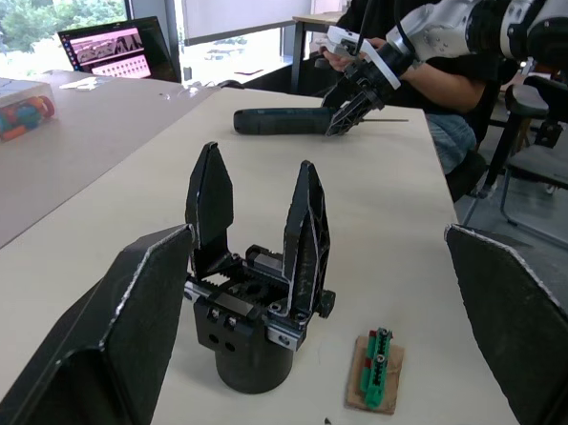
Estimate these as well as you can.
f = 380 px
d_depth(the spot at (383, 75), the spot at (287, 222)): 30 centimeters.
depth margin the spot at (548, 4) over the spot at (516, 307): 26 centimeters.
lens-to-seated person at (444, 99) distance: 90 centimeters.
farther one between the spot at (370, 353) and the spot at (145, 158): The spot at (145, 158).
